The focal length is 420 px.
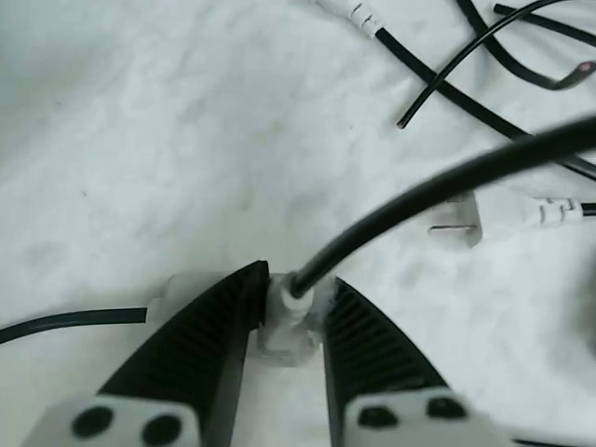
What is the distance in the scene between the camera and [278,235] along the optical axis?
6.29 inches

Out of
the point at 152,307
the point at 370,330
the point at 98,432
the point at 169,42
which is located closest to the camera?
the point at 98,432

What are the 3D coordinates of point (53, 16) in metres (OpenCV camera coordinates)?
(-0.122, -0.101, 0.203)

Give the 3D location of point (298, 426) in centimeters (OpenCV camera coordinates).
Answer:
(-0.3, 6.7, 13.9)

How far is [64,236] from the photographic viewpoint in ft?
0.55

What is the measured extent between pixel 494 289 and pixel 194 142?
12.9cm

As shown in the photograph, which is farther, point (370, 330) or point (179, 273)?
point (179, 273)

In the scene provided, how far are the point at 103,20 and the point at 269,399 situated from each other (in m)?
0.18

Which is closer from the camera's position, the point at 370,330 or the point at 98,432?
the point at 98,432

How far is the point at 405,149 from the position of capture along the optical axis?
166 mm

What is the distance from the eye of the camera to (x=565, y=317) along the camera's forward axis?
0.467 feet

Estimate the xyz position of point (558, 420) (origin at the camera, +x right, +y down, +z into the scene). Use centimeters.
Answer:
(8.0, 6.2, 13.3)

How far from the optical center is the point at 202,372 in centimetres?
8.9

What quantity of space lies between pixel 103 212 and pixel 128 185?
0.01m

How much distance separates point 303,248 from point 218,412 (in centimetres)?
8.0

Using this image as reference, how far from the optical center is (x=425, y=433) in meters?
0.07

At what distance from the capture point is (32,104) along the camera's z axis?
0.19 meters

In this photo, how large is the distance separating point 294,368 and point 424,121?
0.351 feet

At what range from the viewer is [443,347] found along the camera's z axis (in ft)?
0.47

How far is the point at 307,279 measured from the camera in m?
0.11

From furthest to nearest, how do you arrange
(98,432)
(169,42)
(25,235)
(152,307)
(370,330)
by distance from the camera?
(169,42) → (25,235) → (152,307) → (370,330) → (98,432)

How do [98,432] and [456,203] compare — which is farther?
[456,203]
